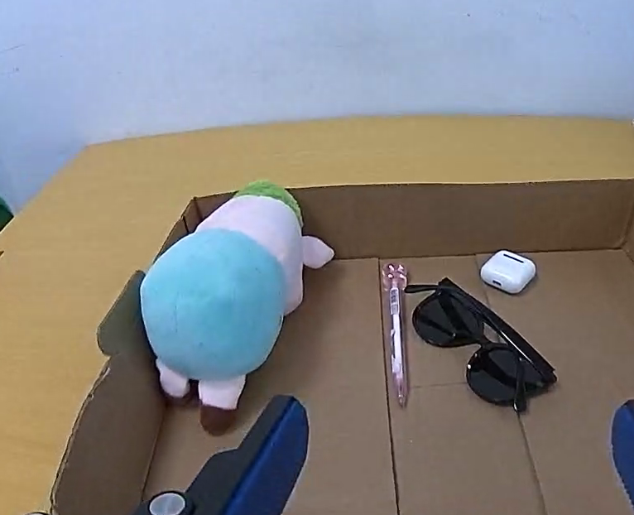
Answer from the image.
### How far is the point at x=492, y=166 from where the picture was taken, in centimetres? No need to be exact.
68 centimetres

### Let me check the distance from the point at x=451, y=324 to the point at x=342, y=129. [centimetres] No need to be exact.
53 centimetres

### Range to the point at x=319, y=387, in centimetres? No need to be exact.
36 centimetres

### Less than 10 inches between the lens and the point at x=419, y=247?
no

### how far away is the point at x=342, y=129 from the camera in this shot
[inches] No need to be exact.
33 inches

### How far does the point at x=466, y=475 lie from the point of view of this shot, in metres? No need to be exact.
0.28 metres

